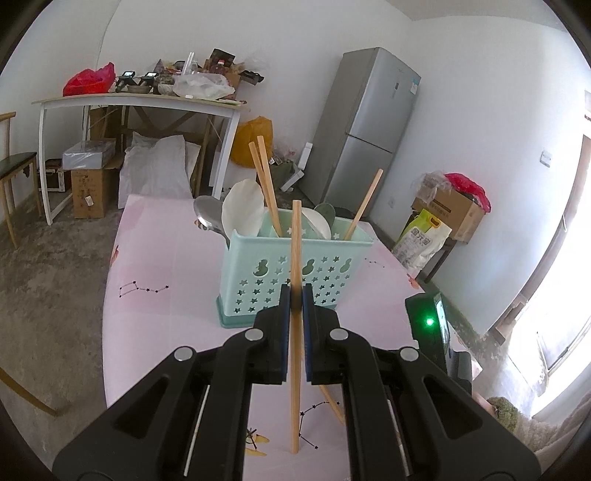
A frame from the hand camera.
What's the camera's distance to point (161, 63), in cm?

roughly 114.5 cm

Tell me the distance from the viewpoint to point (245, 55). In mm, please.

roughly 1555 mm

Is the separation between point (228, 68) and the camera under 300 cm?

yes

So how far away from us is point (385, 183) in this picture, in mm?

roughly 2144 mm

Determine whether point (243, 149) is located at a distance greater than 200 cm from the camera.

no

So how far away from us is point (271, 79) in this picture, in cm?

roughly 176.2 cm

